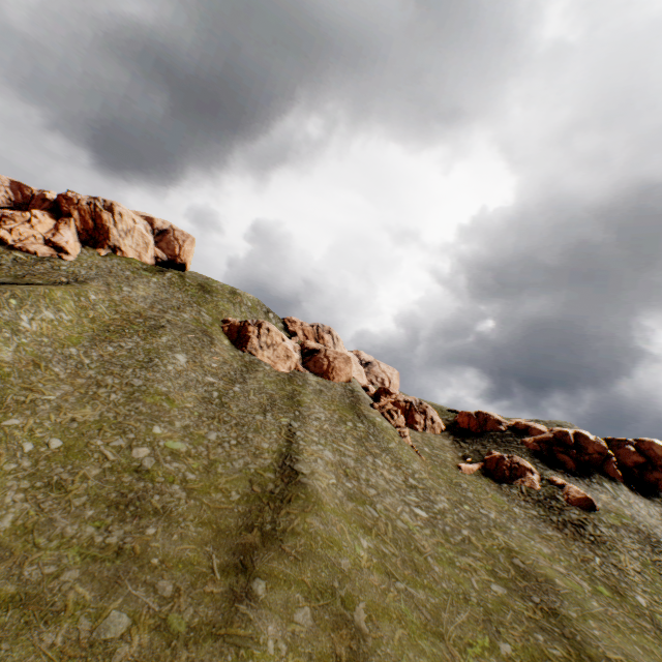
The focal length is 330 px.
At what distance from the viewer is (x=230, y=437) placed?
31.9 metres

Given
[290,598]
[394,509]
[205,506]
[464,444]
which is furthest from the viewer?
[464,444]

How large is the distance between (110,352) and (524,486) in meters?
51.5

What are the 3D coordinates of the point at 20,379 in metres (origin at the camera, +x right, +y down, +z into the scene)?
(-26.09, 4.04, 27.78)

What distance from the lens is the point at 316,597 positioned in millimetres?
18359

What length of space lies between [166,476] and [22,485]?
26.4ft

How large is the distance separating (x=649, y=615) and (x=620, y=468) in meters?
29.0

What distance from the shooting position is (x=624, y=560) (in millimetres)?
30422

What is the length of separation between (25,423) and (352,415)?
3262 centimetres

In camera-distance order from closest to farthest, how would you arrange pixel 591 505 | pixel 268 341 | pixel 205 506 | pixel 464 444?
pixel 205 506 → pixel 591 505 → pixel 464 444 → pixel 268 341

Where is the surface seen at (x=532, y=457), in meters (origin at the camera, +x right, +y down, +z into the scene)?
(28.17, 17.74, 46.34)

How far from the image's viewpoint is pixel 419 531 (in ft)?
92.0

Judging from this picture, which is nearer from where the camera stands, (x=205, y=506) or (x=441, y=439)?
(x=205, y=506)

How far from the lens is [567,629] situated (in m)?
21.4

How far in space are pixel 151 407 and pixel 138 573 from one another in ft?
56.4

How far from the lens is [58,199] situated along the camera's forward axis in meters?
62.5

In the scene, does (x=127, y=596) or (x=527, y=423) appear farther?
(x=527, y=423)

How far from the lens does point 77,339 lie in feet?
120

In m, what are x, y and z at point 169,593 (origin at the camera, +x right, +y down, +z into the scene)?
(-8.15, 13.19, 16.66)

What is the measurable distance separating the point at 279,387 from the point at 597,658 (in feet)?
121

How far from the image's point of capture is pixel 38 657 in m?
13.1

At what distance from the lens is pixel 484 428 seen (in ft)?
182

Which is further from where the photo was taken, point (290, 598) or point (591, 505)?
point (591, 505)
